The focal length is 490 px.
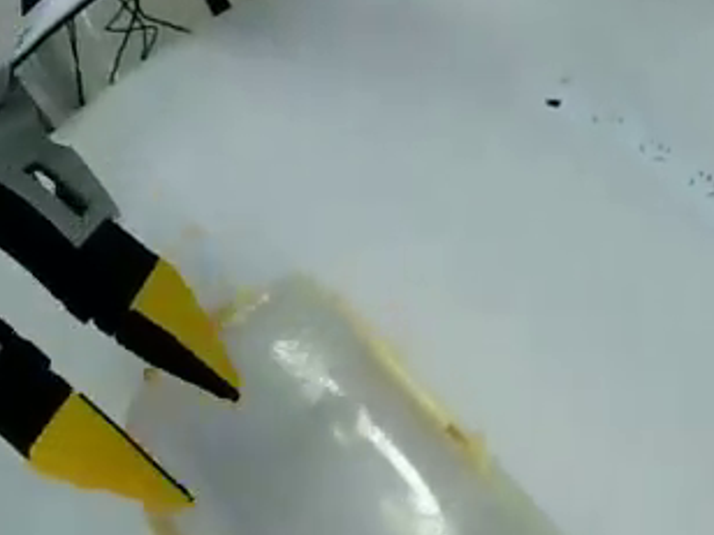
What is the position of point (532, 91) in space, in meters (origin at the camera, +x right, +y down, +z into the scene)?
(0.129, -0.142, 0.349)

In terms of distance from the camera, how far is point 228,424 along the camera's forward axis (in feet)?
0.817

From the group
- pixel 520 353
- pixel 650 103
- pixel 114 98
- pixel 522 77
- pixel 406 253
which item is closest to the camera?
pixel 520 353

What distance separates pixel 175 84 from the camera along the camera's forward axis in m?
0.508

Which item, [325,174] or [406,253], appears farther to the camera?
[325,174]

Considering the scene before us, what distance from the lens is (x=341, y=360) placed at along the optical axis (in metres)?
0.254

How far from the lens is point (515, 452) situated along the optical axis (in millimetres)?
203

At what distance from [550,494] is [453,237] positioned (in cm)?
15.3

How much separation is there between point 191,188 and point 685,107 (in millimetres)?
392

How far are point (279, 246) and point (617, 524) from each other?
24.8 centimetres

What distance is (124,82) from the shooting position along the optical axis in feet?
1.878

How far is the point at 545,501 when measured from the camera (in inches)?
7.32

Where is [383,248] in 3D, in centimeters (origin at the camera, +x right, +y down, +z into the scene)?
(1.5, -1.1, 28.9)

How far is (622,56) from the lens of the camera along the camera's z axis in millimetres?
361

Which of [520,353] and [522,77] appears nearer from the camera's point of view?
[520,353]

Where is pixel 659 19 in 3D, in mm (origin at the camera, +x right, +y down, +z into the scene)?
(297, -280, 397)

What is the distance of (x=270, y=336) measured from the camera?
10.77 inches

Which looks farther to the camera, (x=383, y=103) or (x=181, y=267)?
(x=383, y=103)

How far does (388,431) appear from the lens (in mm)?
225

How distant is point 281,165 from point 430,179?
11.4cm

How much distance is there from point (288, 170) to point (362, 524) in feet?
0.812

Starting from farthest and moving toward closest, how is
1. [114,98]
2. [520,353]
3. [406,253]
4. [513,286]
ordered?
[114,98] > [406,253] > [513,286] > [520,353]

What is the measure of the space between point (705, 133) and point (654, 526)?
28.5 centimetres
